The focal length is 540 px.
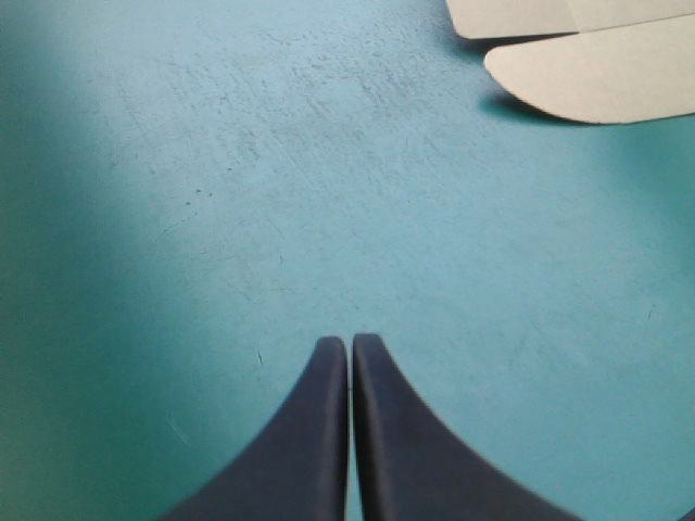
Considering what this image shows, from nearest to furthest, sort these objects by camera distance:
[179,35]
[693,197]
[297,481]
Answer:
[297,481]
[693,197]
[179,35]

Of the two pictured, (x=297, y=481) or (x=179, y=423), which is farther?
(x=179, y=423)

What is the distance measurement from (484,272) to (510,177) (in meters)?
0.090

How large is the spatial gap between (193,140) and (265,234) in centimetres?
12.0

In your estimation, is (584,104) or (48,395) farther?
(584,104)

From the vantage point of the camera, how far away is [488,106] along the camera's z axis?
0.439 m

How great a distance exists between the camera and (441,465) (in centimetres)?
6.9

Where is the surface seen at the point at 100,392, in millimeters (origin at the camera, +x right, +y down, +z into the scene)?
(-129, 84, 288)

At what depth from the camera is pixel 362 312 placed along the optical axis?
0.315 meters

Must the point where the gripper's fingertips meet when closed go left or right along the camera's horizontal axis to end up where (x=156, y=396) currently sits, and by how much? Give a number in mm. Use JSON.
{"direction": "left", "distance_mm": 100}

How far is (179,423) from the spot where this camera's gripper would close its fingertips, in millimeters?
189

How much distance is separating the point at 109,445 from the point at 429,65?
1.258 feet

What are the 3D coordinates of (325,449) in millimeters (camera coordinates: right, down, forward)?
(-2, 30, 74)

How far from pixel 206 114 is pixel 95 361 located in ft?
0.738

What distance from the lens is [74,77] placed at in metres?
0.492

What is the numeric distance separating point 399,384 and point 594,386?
9.03 inches

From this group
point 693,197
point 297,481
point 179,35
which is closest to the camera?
point 297,481

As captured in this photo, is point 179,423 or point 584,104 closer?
point 179,423

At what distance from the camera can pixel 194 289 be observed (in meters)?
0.330

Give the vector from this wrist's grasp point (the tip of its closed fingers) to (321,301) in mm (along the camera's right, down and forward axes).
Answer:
(-14, 9, 201)

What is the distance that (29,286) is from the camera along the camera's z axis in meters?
0.336

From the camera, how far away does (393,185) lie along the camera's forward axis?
38.3cm

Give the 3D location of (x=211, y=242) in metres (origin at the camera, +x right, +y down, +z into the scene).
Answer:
(-0.087, 0.006, 0.354)

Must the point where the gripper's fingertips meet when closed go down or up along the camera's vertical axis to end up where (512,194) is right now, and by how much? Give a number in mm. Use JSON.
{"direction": "up", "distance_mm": 59}

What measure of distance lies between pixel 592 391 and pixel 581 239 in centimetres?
10.4

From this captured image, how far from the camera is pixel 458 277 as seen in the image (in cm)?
32.9

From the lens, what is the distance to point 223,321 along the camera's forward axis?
1.031 ft
